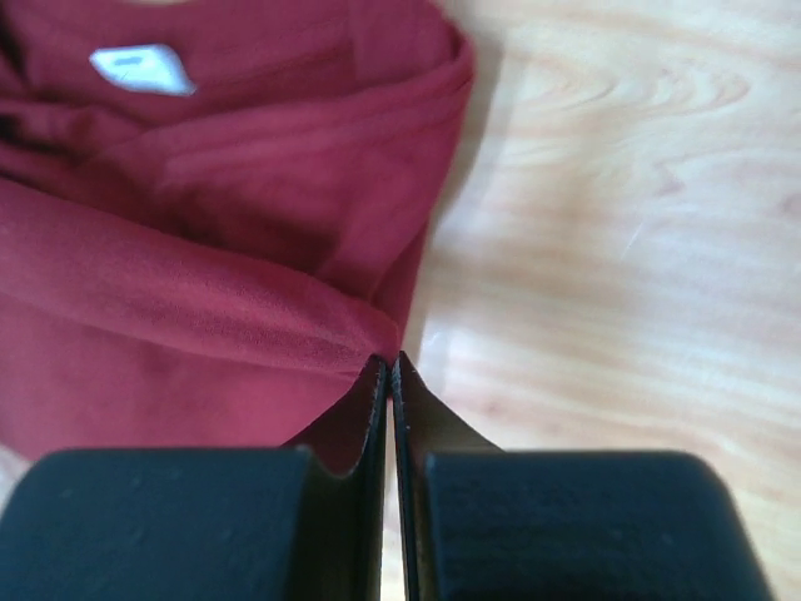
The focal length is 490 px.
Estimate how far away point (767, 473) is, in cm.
15.5
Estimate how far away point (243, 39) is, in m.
0.157
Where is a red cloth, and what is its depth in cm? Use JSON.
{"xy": [209, 249], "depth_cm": 16.0}
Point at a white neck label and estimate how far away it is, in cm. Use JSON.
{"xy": [152, 68], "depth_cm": 16.7}
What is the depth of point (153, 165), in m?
0.178
